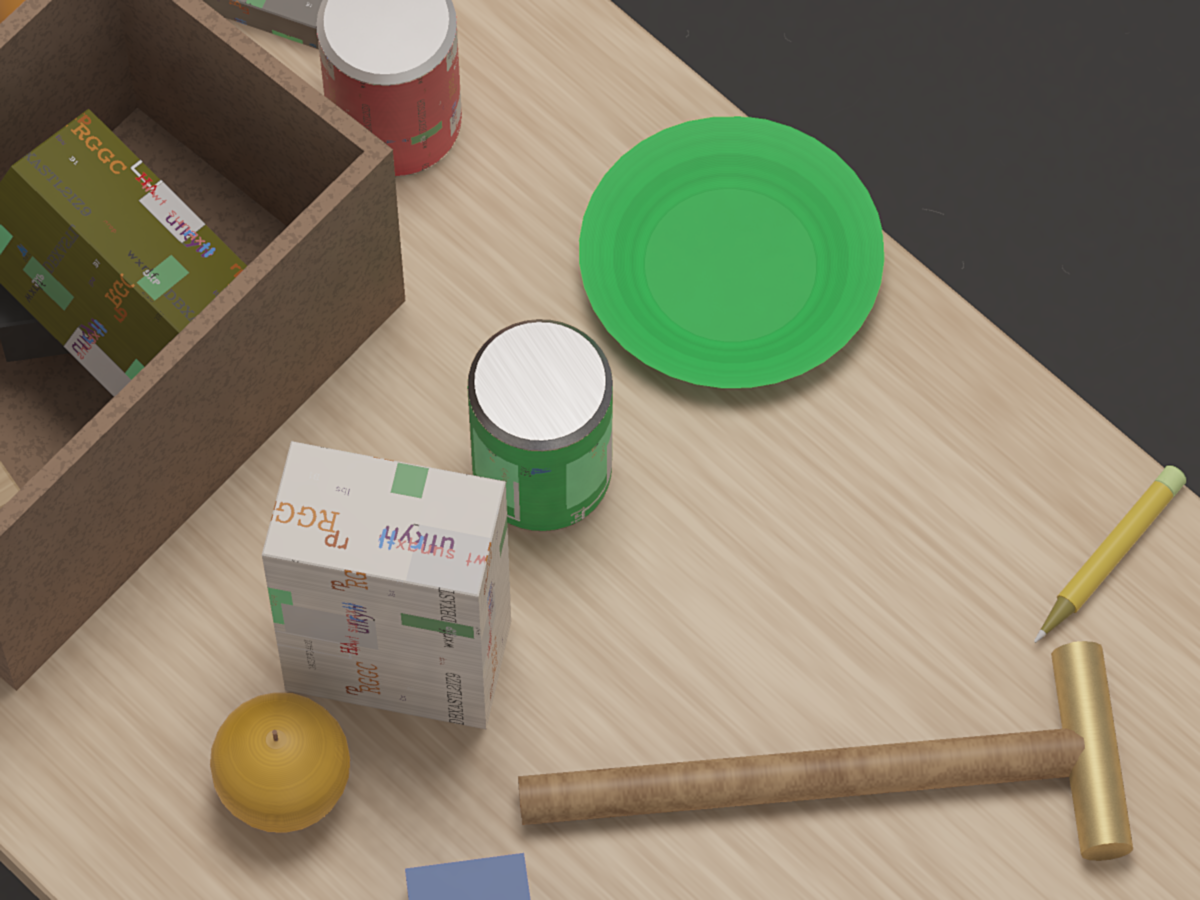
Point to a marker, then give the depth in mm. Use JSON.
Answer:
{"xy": [1114, 547], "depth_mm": 2265}

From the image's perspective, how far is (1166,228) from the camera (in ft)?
10.828

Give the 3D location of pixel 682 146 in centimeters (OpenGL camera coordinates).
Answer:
(4.5, 16.5, -236.0)

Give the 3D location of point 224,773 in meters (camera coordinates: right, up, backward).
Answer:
(-0.188, -0.162, -2.170)

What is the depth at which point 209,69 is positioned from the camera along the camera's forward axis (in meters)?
2.257

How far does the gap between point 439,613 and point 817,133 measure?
1.296m

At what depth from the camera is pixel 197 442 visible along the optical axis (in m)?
2.225

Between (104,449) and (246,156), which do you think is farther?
(246,156)

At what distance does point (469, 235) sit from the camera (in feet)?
7.728

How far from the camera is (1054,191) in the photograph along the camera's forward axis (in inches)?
130.45

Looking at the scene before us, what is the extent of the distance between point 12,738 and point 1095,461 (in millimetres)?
587

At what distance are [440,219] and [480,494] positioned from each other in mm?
303

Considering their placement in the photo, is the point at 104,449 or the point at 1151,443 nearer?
the point at 104,449

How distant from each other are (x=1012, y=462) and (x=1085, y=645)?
12.2 centimetres

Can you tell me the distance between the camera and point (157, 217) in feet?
7.271

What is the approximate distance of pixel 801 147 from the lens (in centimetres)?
235.7

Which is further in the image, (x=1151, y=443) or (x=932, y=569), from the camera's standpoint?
(x=1151, y=443)

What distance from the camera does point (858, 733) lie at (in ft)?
7.333
